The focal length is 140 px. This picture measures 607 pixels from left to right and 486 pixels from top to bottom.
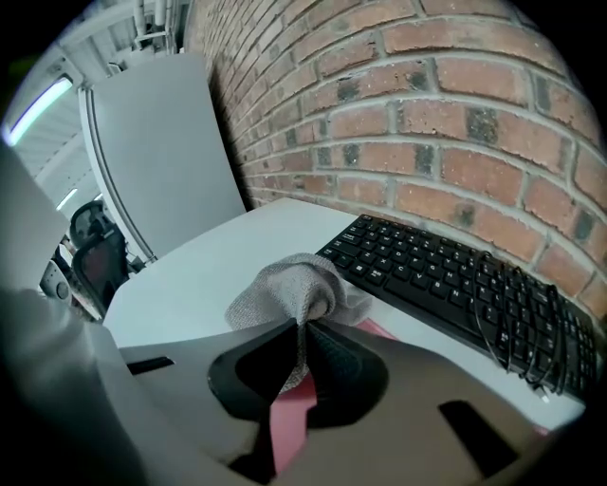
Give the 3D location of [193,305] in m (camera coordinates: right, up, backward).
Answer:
(-0.149, -0.079, -0.155)

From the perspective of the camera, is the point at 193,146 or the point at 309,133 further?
the point at 193,146

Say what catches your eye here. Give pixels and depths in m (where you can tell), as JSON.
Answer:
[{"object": "cloth", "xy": [285, 289], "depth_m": 0.117}, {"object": "keyboard", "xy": [455, 279]}]

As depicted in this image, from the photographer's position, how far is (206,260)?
23.6 cm

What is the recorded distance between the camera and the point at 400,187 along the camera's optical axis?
185 mm

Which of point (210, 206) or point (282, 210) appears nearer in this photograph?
point (282, 210)

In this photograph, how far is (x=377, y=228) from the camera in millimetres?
184

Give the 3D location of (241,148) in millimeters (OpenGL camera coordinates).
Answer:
(-282, 440, -536)

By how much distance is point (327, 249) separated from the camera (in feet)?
0.576

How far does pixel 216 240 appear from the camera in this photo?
0.293 m

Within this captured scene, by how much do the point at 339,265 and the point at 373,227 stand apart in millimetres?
82

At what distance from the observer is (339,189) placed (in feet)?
0.927

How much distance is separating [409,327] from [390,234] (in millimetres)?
114

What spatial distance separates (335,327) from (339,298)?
26 mm

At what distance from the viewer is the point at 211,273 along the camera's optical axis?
202 millimetres

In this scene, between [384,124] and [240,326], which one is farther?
[384,124]

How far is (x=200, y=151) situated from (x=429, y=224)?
2.492 ft

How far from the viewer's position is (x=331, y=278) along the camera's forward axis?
0.119 metres
